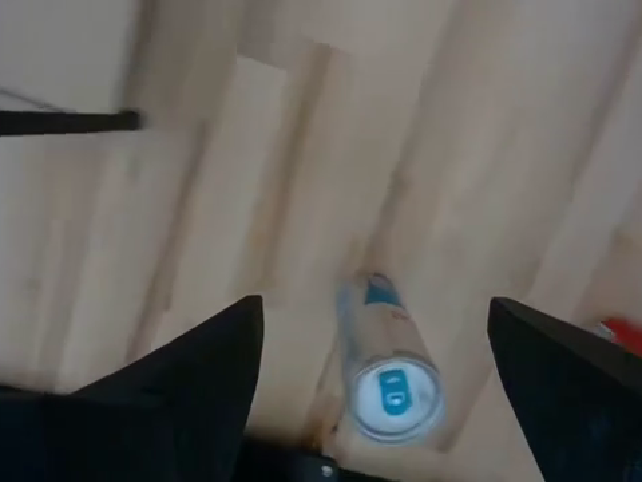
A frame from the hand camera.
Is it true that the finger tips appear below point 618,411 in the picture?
No.

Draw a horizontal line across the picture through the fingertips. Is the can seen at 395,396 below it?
Yes.

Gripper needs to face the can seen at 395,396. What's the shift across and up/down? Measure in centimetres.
The alignment correction needed for the can seen at 395,396 in the gripper's own frame is 1 centimeter to the right and 9 centimeters down.

